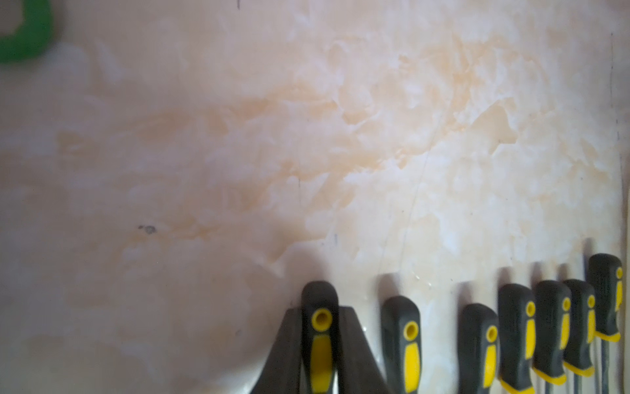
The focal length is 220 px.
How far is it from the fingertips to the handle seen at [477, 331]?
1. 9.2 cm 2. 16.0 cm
1
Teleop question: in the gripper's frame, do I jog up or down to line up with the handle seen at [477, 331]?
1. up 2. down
2
